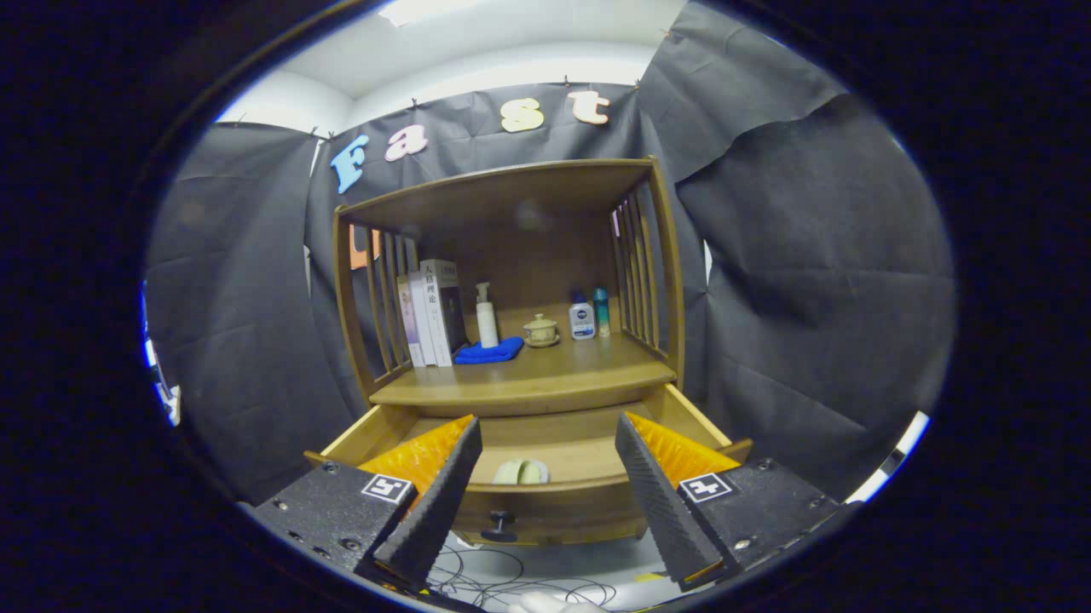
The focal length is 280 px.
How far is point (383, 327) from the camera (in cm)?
48.8
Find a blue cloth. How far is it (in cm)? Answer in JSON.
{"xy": [498, 354], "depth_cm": 58.7}
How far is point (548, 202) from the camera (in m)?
0.532
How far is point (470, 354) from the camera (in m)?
0.587
